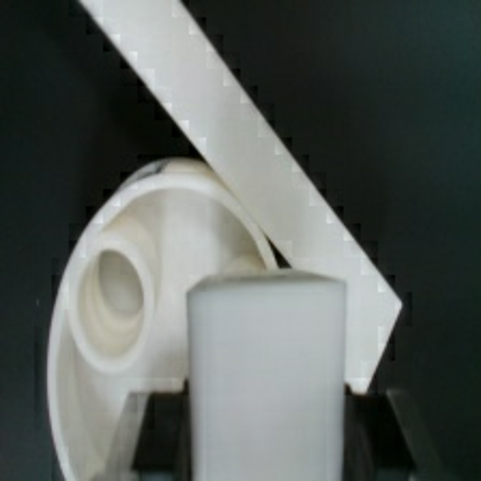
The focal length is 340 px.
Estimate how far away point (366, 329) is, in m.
0.15
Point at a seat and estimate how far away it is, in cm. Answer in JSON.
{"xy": [97, 290], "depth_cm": 14.6}
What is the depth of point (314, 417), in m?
0.08
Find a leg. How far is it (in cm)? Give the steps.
Pixel: (265, 370)
Opposite edges: (190, 375), (342, 375)
Span in the image = 342 − 190 = 152 px
Actual span ≈ 3.5 cm
Distance = focal length × actual span / span in the image = 340 × 3.5 / 152 = 7.8 cm
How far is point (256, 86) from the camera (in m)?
0.16
